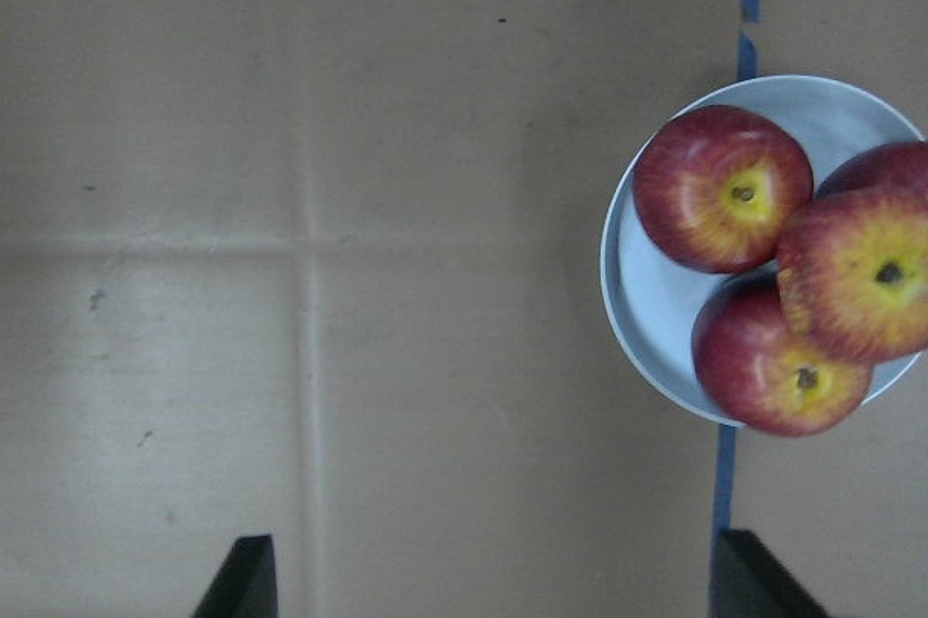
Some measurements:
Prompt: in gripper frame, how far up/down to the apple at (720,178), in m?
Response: It's 0.09 m up.

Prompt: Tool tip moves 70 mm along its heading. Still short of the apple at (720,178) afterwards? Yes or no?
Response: yes

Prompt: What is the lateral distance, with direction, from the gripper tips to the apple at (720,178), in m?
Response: 0.11 m to the right, roughly.

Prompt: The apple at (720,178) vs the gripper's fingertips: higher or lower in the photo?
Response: The apple at (720,178) is higher in the photo.

